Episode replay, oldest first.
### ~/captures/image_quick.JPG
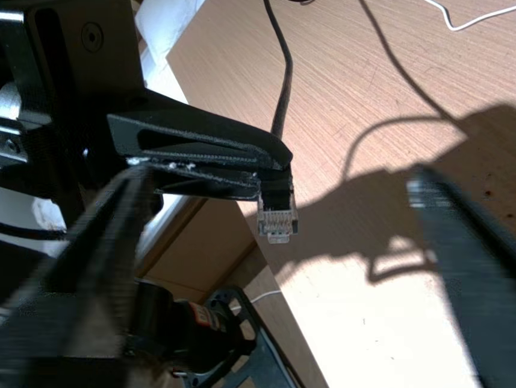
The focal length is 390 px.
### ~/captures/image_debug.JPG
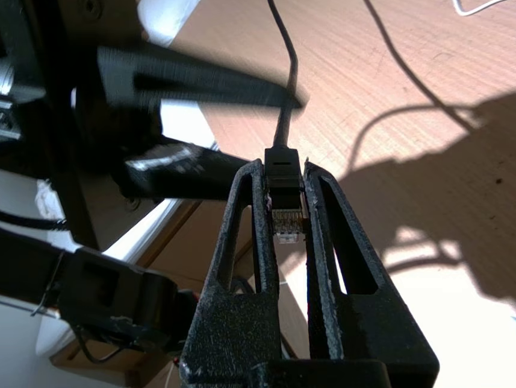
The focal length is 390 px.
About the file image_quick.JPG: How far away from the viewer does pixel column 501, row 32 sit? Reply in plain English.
13.1 inches, roughly.
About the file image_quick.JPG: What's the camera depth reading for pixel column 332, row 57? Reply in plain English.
Close to 19.1 inches.
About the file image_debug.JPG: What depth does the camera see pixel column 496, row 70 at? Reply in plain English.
Somewhere near 12.6 inches.
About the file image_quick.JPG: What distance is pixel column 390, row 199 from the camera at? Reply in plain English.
Depth: 14.1 inches.
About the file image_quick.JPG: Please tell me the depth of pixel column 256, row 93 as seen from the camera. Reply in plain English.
Roughly 23.1 inches from the viewpoint.
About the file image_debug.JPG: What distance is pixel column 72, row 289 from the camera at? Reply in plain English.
Approximately 15.2 inches.
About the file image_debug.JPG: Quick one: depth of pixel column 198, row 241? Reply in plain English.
Approximately 48.6 inches.
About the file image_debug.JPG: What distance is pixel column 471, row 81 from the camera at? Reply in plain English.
13.1 inches, roughly.
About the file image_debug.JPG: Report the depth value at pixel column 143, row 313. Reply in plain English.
It's 16.2 inches away.
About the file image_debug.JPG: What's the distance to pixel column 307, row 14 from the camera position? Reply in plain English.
Pixel column 307, row 14 sits about 21.7 inches away.
